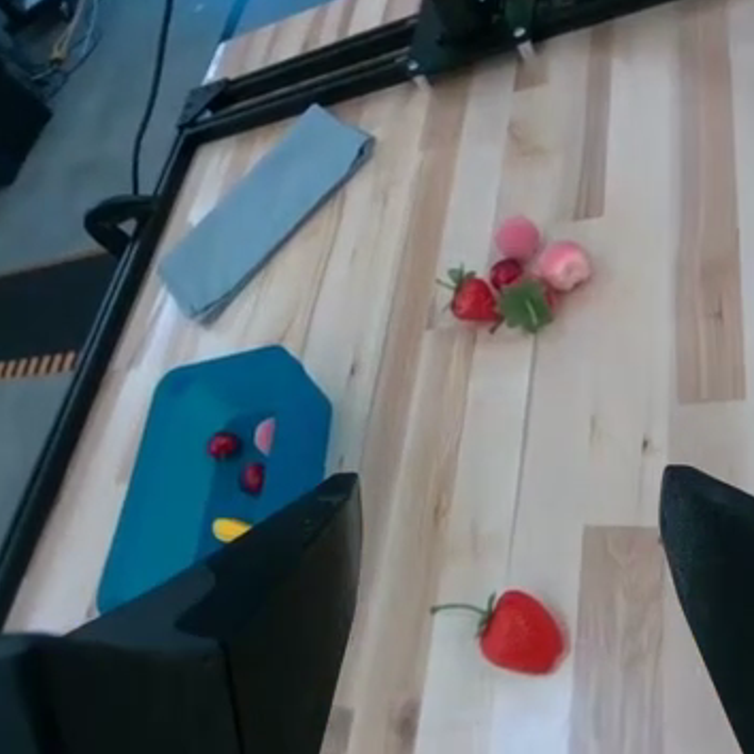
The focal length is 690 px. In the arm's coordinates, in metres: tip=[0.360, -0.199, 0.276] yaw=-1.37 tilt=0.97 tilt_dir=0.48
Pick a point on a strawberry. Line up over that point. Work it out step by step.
Strawberry: at (518, 629)
Going straight down, the gripper lands at: (691, 713)
Offset right in the picture ≈ -0.077 m
Offset up in the picture ≈ 0.041 m
Picture right, in the arm's axes = (cos(yaw), sin(yaw)) = (cos(-1.37), sin(-1.37)) = (0.199, -0.980)
Picture up, in the arm's axes = (-sin(yaw), cos(yaw)) = (0.980, 0.199)
Move = offset right × picture right + offset up × picture up = -0.077 × (0.199, -0.980) + 0.041 × (0.980, 0.199) = (0.025, 0.084) m
Target = tip + move = (0.360, -0.199) + (0.025, 0.084) = (0.385, -0.115) m
Distance to move = √(0.025² + 0.084²) = 0.088 m
Lined up to begin with (within 0.02 m)? 0.088 ≥ 0.02, so no
